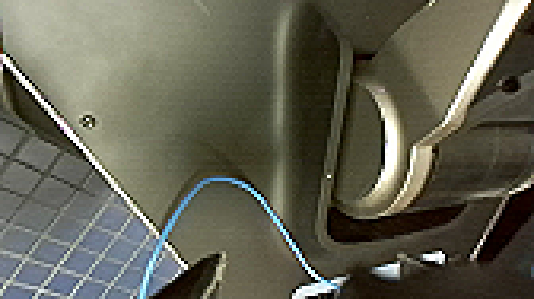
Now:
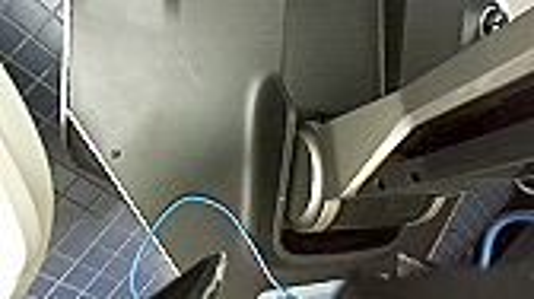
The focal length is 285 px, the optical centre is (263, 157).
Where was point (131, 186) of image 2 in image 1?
[118, 167]
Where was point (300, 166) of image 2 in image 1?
[359, 129]
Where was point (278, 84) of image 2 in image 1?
[320, 10]
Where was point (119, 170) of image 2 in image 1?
[96, 146]
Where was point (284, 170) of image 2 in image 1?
[335, 134]
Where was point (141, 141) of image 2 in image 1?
[125, 101]
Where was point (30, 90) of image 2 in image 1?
out of view
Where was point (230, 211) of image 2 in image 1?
[258, 193]
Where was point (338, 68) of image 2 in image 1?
out of view
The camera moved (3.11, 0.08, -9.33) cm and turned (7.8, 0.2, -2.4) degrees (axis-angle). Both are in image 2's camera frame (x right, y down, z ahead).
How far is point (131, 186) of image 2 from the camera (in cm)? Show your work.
Match in image 1: (118, 167)
Lens distortion: small
Without the rotation = (118, 167) rotated by (-7.8, -0.2, 2.4) degrees = (114, 200)
Shift in x = 114 - 131 = -17 px
Pixels from centre = 114 - 263 = -149 px
Depth = (focal length · move right - pixels from centre · move ahead) / shift = (285 · 3.11 - (-149) · (-9.33)) / (-17) = (886.35 - 1390.17) / (-17) = -503.82 / (-17) = 29.6 cm
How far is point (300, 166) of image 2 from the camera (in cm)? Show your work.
Match in image 1: (359, 129)
Lens distortion: small
Without the rotation = (359, 129) rotated by (-7.8, -0.2, 2.4) degrees = (358, 172)
Shift in x = 358 - 300 = 58 px
Pixels from centre = 358 - 263 = 95 px
Depth = (focal length · move right - pixels from centre · move ahead) / shift = (285 · 3.11 - 95 · (-9.33)) / 58 = (886.35 - (-886.35)) / 58 = 1772.7 / 58 = 30.6 cm
